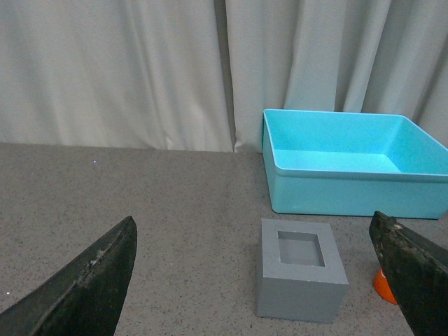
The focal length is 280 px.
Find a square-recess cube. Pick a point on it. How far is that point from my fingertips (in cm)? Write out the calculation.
Where the fingertips would meet: at (251, 223), depth ≈ 10.2 cm
Square-recess cube: at (301, 278), depth ≈ 29.4 cm
Ahead = object depth - fingertip depth = 29.4 - 10.2 = 19.2 cm
Right of the fingertips ≈ 7.2 cm
Down from the fingertips ≈ 9.4 cm
Straight-line distance = sqrt(ahead^2 + right^2 + down^2) = sqrt(19.2^2 + 7.2^2 + 9.4^2) = 22.6 cm
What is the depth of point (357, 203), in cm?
46.5
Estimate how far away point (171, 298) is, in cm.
35.2
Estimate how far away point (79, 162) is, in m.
0.613
